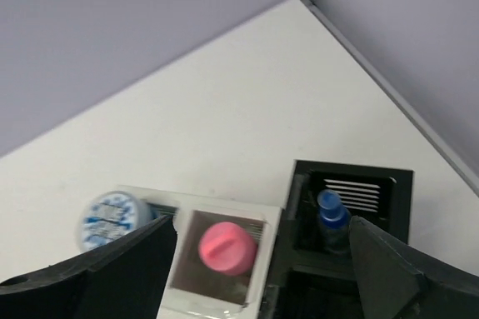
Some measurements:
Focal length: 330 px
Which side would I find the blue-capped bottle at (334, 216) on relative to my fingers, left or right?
right
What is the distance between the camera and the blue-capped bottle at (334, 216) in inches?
10.7 in
